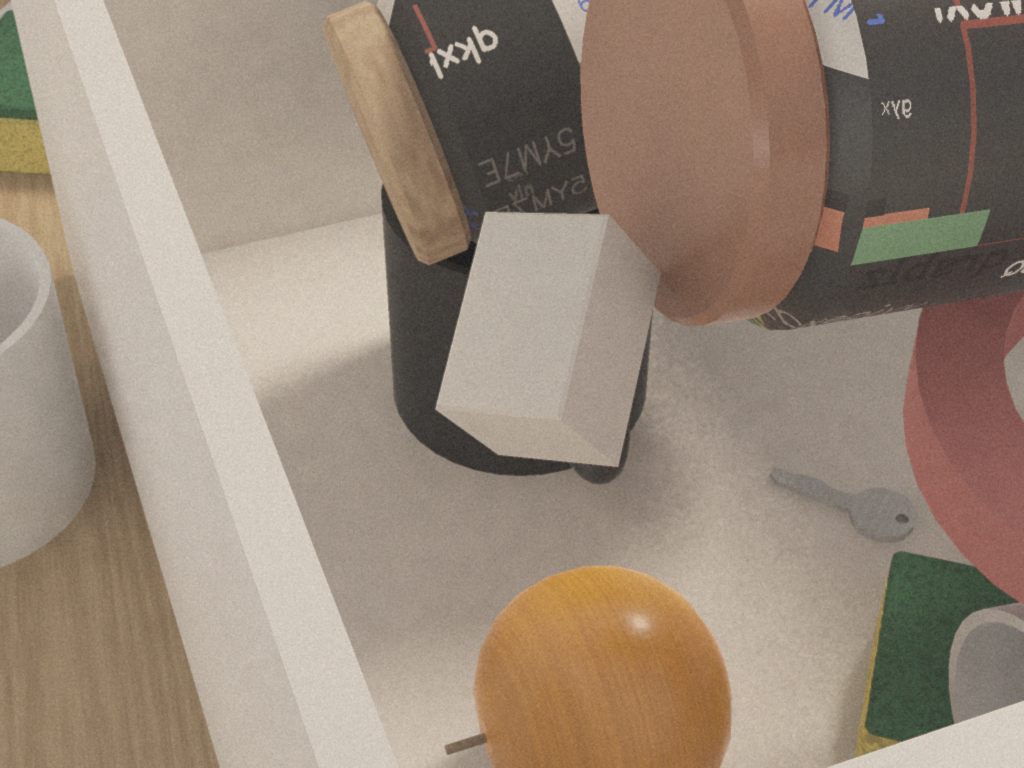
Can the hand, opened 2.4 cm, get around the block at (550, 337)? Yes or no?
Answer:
No
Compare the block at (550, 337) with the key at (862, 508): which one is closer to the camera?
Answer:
The block
